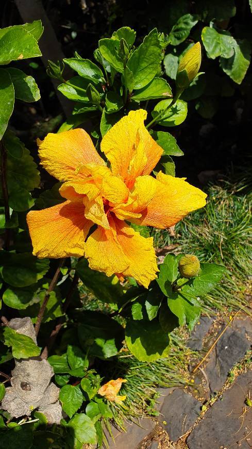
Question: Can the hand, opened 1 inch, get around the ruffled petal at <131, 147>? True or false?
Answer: False.

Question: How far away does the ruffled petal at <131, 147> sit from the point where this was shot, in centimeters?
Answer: 53.1 centimeters.

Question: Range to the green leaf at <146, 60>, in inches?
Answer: 23.7 inches.

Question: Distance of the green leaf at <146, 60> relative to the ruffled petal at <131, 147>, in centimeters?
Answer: 11.4 centimeters.

